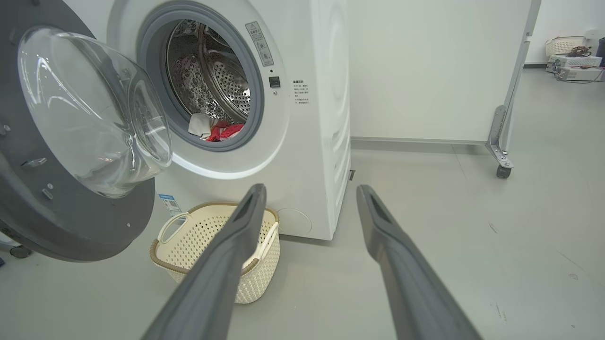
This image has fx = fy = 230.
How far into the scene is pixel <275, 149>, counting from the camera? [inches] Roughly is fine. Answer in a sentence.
The camera is separated from pixel <275, 149> by 21 in.
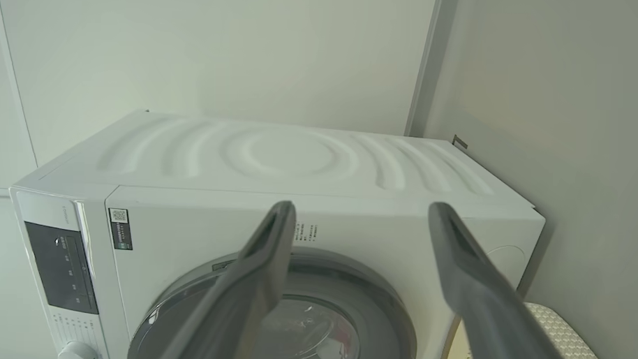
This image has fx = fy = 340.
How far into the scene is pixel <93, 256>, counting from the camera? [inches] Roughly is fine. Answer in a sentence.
The camera is separated from pixel <93, 256> by 19 in.
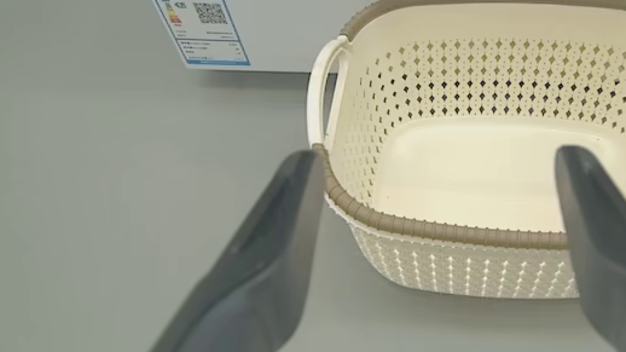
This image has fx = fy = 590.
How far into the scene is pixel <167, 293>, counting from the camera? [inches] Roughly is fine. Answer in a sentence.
The camera is separated from pixel <167, 293> by 20 in.
